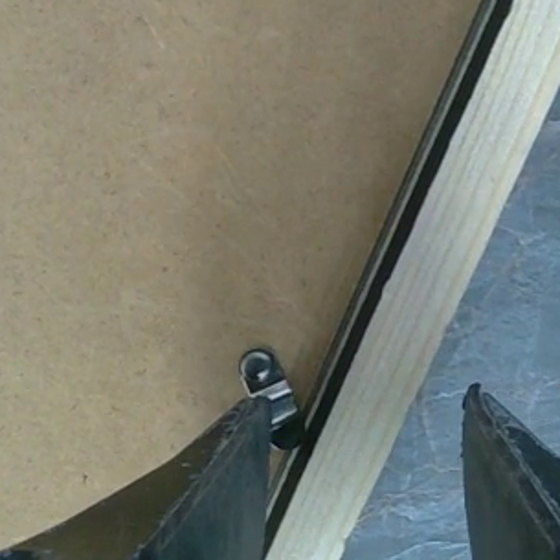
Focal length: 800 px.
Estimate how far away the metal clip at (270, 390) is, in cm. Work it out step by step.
True span ~ 2.0 cm
Edge pixels: (250, 349), (297, 443)
Span in pixels = sqrt((297 - 250)**2 + (443 - 349)**2) = 105 px
Depth = focal length * true span / span in pixels = 800 * 2.0 / 105 = 15.2 cm
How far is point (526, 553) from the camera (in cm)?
8.3
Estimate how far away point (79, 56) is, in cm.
12.5
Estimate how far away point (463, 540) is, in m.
0.191
